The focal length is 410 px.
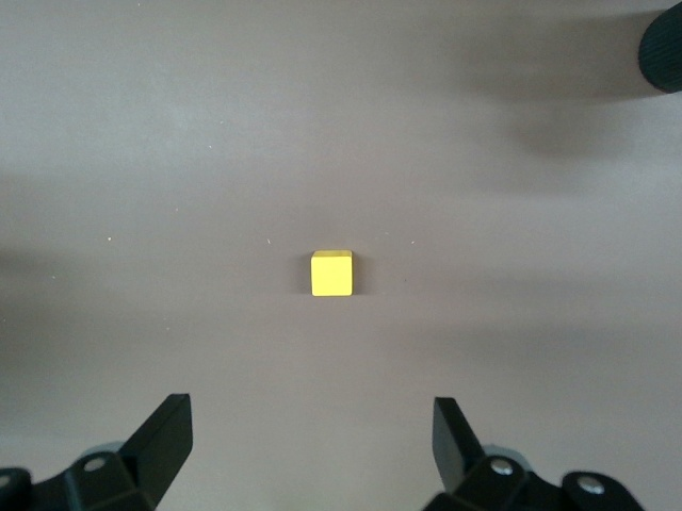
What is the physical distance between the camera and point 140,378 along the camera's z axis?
23.82 inches

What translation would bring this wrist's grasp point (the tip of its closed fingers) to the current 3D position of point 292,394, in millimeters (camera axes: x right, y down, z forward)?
(-64, 140, 436)

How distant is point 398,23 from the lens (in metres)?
0.497

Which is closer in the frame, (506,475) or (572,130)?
(506,475)

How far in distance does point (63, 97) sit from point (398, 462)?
0.687m

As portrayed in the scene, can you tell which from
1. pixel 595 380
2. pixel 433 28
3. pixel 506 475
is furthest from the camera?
pixel 595 380

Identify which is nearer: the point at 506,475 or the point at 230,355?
the point at 506,475

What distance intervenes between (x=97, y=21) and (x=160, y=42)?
0.082 m

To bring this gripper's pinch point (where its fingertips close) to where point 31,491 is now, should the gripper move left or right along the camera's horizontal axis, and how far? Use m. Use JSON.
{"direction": "left", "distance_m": 0.068}

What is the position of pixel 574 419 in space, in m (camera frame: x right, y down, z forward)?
(0.333, 0.235, 0.588)

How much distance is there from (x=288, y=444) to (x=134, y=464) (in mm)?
552

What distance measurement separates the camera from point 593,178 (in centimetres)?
52.2

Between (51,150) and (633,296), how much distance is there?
0.804 m

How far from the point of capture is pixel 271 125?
52.6cm

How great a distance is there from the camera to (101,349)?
59.9 centimetres

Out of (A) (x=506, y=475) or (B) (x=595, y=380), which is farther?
(B) (x=595, y=380)

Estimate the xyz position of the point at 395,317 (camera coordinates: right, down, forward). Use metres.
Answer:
(0.072, 0.084, 0.570)

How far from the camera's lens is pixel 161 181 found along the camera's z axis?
0.547 meters

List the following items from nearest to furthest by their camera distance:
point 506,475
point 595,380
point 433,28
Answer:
point 506,475
point 433,28
point 595,380

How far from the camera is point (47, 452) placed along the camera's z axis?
0.637m

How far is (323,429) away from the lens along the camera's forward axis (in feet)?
1.996

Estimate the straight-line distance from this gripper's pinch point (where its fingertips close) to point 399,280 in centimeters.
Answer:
40.6

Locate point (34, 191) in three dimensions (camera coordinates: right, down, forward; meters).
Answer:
(-0.421, -0.090, 0.557)

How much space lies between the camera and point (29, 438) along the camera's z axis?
633mm

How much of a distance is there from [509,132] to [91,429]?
73.8cm

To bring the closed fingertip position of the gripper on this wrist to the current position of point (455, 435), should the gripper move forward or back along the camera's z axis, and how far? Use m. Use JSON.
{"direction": "back", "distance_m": 0.044}

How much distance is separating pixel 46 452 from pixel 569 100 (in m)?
0.904
